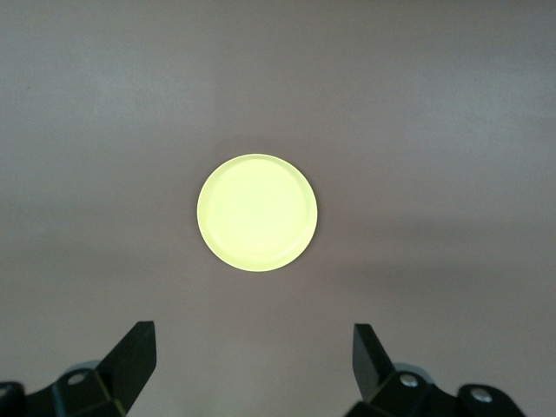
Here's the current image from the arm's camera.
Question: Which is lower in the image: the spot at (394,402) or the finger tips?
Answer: The spot at (394,402)

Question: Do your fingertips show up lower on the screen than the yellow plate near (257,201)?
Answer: Yes

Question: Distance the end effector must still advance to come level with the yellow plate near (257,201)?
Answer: 366 mm

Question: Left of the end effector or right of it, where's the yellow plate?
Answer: Left

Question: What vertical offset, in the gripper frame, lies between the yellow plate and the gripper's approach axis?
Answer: Up 30 mm

